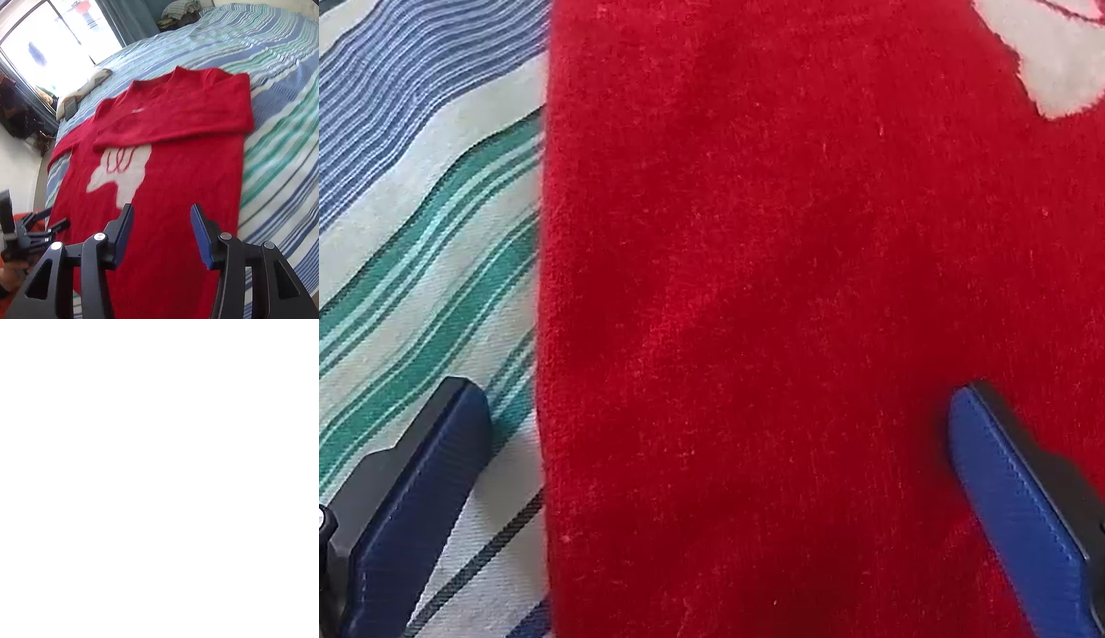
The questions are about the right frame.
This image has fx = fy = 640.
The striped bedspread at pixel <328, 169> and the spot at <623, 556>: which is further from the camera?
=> The striped bedspread at pixel <328, 169> is more distant.
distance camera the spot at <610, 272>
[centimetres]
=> The depth is 11.7 cm.
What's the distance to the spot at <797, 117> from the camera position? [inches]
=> Around 5.2 in.
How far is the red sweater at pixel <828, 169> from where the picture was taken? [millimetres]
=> Its depth is about 127 mm.
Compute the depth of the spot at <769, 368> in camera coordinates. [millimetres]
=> It's 111 mm away.
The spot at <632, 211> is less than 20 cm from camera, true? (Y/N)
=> Y.
